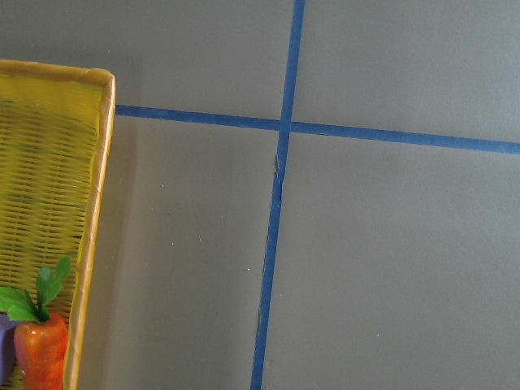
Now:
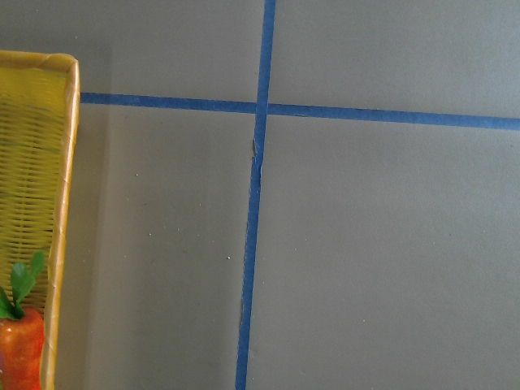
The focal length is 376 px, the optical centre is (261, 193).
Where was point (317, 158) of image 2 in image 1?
[337, 175]
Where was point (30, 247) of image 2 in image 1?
[55, 252]
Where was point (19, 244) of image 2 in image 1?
[45, 249]
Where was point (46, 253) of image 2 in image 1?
[73, 258]
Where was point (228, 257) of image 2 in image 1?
[247, 269]
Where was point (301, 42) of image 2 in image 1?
[325, 64]
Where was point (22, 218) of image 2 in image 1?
[49, 224]
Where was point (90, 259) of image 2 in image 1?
[113, 266]
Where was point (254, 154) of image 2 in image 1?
[276, 170]
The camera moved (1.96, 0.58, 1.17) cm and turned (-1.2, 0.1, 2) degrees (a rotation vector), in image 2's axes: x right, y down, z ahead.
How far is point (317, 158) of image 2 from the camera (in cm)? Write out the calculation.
In image 1: (337, 175)
Lens distortion: small
Without the rotation = (337, 175) rotated by (1.2, -0.1, -2) degrees = (336, 164)
Parallax in x = 336 - 317 = 19 px
Pixels from centre = 336 - 261 = 75 px
Depth = (focal length · move right - pixels from centre · move ahead) / parallax = (376 · 1.96 - 75 · 1.17) / 19 = (736.96 - 87.75) / 19 = 649.21 / 19 = 34.2 cm
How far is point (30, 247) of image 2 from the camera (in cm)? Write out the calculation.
In image 1: (55, 252)
Lens distortion: small
Without the rotation = (55, 252) rotated by (1.2, -0.1, -2) degrees = (57, 251)
Parallax in x = 57 - 30 = 27 px
Pixels from centre = 57 - 261 = -204 px
Depth = (focal length · move right - pixels from centre · move ahead) / parallax = (376 · 1.96 - (-204) · 1.17) / 27 = (736.96 - (-238.68)) / 27 = 975.64 / 27 = 36.1 cm
